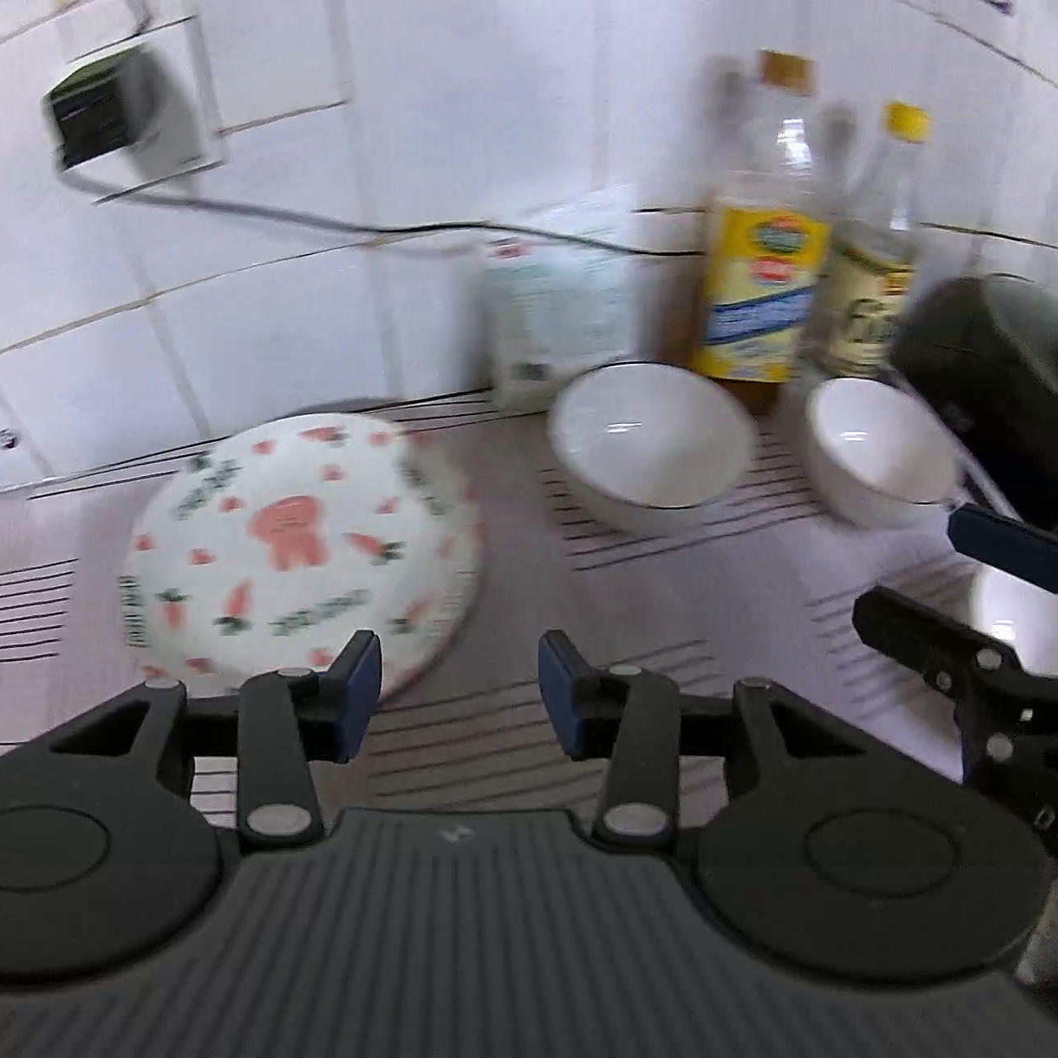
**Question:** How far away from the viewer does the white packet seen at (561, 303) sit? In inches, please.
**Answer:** approximately 14.6 in

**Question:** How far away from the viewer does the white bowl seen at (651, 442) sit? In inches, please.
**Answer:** approximately 15.1 in

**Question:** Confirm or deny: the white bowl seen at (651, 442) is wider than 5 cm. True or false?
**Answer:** true

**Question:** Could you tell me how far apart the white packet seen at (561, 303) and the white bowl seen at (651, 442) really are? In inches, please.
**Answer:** approximately 4.3 in

